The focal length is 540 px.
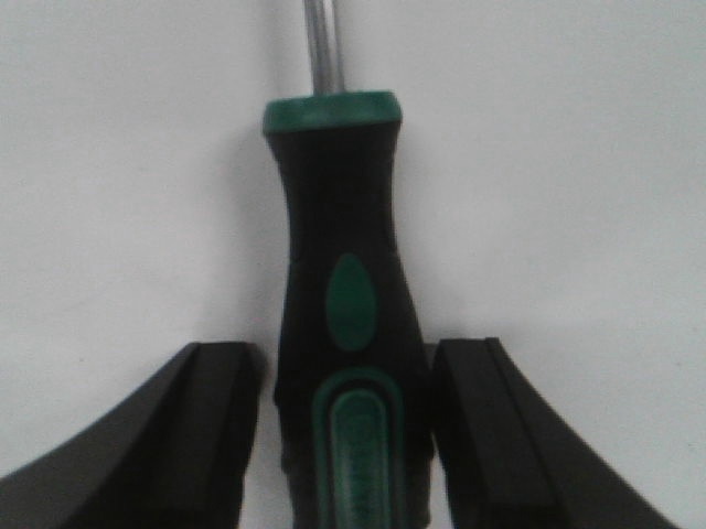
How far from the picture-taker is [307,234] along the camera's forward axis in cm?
9.8

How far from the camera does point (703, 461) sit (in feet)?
0.445

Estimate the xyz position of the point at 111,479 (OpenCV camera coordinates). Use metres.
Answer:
(-0.029, 0.030, 0.068)

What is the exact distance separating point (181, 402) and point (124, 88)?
0.060 m

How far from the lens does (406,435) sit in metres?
0.099

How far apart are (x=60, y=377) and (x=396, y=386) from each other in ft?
0.250

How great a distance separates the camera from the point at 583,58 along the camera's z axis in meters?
0.111

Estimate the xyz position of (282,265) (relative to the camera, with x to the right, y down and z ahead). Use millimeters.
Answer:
(-13, 6, 118)

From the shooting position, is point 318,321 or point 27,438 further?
point 27,438

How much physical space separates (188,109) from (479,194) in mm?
62

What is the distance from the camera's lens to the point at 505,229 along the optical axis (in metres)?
0.119

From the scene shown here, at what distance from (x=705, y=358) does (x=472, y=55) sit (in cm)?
9.1

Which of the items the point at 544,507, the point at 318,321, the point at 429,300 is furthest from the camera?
the point at 429,300

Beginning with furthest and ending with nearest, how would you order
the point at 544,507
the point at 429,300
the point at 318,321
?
the point at 429,300 > the point at 318,321 > the point at 544,507

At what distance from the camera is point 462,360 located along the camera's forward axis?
101 millimetres

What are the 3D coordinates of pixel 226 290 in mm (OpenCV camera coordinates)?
(-25, 11, 119)

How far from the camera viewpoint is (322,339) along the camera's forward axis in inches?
3.85

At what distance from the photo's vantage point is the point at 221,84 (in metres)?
0.107

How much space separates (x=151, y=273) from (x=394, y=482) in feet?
0.212

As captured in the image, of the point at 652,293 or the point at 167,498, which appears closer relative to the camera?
the point at 167,498

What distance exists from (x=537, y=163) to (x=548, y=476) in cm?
6.5

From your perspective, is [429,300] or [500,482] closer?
[500,482]

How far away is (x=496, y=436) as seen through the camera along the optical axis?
0.082 metres
